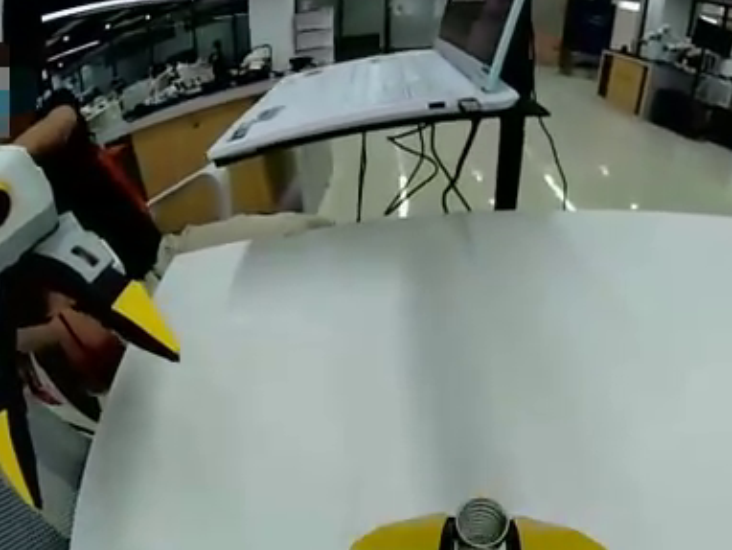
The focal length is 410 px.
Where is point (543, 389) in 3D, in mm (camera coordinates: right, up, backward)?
(116, -76, -242)

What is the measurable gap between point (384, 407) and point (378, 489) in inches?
2.31

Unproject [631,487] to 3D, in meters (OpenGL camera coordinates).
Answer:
(0.149, -0.121, -0.172)

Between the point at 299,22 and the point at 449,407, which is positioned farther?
the point at 299,22

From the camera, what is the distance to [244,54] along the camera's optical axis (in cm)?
550.0

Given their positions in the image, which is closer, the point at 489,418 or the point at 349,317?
the point at 489,418

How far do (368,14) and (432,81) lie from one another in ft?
18.766

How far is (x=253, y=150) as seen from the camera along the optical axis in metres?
0.331

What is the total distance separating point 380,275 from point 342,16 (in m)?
5.953

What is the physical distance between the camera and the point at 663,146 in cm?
296.6

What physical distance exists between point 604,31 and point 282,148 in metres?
6.136

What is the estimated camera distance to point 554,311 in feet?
0.987

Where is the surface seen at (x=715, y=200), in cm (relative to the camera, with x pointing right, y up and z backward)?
(242.9, 68.1, -209.8)

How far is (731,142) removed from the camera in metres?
3.036

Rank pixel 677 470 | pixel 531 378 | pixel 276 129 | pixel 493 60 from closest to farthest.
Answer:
pixel 677 470
pixel 531 378
pixel 493 60
pixel 276 129

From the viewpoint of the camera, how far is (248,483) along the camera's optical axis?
22.1cm

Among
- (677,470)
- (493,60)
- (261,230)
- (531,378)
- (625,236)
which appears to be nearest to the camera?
(677,470)

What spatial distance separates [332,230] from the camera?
0.446 m

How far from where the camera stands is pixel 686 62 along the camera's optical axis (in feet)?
10.046

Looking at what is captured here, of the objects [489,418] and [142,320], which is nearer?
[142,320]

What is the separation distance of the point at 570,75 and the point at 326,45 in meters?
3.507

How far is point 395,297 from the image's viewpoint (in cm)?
34.0

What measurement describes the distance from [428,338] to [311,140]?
19.0cm
